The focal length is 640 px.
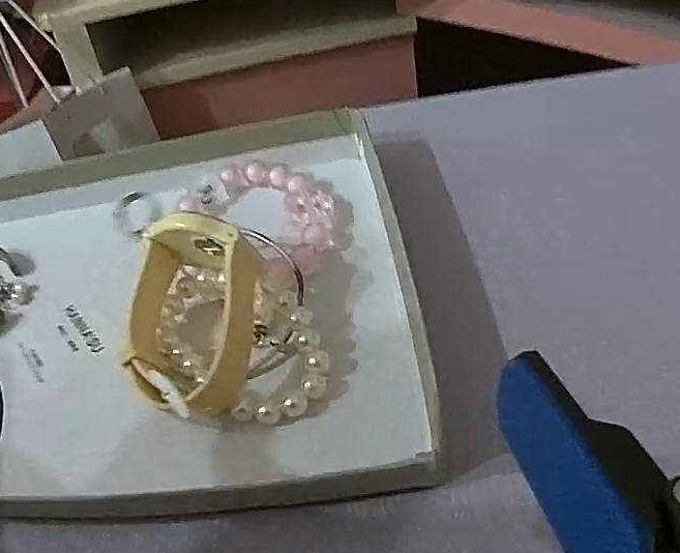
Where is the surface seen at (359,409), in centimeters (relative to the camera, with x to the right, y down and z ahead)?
(0.8, 4.8, 22.7)

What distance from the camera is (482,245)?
0.273 metres

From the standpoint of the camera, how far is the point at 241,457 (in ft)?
0.717

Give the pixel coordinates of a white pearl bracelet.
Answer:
(290, 404)

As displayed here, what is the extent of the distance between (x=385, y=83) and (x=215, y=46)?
0.643 feet

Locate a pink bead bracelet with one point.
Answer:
(305, 202)

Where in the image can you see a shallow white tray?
[419,342]

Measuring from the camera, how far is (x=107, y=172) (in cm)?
31.7

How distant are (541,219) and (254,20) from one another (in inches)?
19.66

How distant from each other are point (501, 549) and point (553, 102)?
0.803 feet

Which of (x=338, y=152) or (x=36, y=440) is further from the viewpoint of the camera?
(x=338, y=152)

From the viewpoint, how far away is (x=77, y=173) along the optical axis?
1.037 feet

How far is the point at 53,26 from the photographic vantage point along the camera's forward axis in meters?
0.560

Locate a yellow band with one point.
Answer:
[197,321]

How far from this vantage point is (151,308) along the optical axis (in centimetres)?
24.6

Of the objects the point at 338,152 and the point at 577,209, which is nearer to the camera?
the point at 577,209

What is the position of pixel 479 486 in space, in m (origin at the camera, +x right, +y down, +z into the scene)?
(0.047, 0.070, 0.202)

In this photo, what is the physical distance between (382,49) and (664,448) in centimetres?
56.7

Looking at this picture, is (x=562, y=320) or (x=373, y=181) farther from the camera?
(x=373, y=181)

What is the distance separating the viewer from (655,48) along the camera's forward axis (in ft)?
1.687

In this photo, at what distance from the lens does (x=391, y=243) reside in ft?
0.854
